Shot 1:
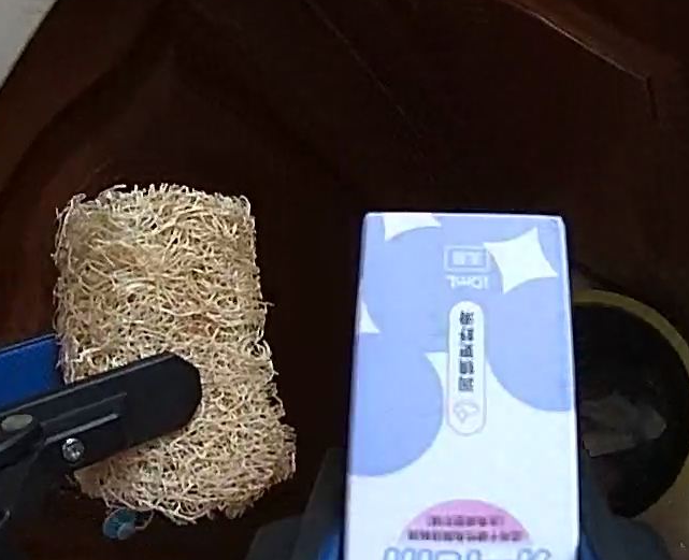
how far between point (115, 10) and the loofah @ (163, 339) Approximately 23.9 centimetres.
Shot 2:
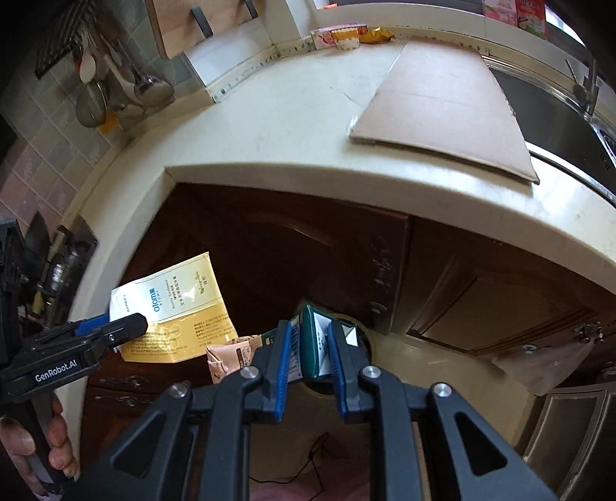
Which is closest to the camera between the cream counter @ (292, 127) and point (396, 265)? The cream counter @ (292, 127).
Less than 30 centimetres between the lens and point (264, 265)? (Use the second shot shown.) No.
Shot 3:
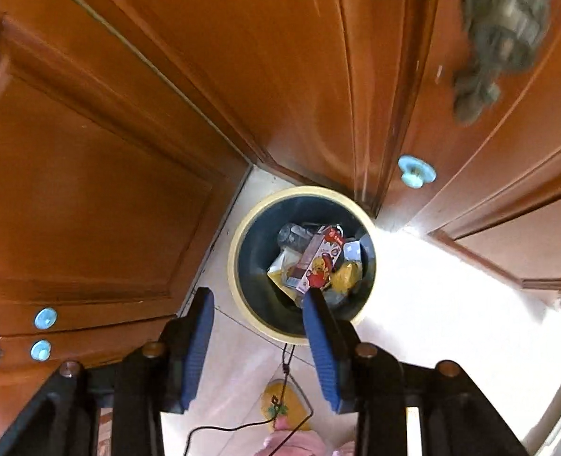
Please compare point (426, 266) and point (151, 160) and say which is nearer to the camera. Point (151, 160).
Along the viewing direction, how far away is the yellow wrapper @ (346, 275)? Approximately 51.5 centimetres.
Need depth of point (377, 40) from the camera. Approximately 12.0 centimetres.
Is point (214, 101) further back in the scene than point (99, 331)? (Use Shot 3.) No.
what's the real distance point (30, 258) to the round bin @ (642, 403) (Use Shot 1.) Approximately 66.5 centimetres.
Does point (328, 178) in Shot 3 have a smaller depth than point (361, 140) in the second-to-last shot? No.
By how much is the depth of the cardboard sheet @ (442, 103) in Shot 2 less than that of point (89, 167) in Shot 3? 12.0 centimetres.
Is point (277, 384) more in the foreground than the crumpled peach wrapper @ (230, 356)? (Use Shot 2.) Yes.
